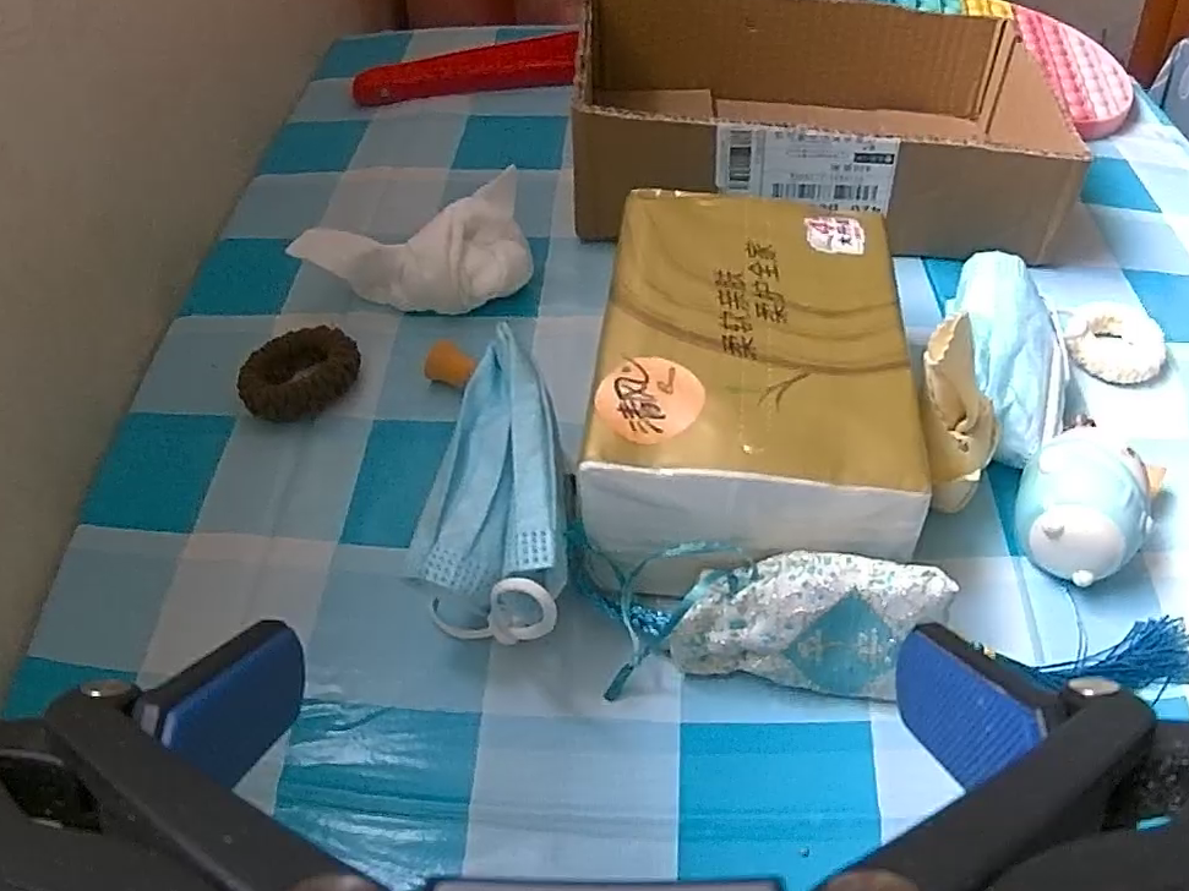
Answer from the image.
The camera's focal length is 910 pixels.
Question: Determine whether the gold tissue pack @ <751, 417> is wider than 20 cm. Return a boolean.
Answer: False

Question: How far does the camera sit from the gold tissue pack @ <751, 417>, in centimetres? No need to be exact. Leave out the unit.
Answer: 24

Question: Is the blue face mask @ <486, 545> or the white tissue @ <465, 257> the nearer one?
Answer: blue face mask

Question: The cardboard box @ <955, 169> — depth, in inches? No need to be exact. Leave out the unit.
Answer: 14

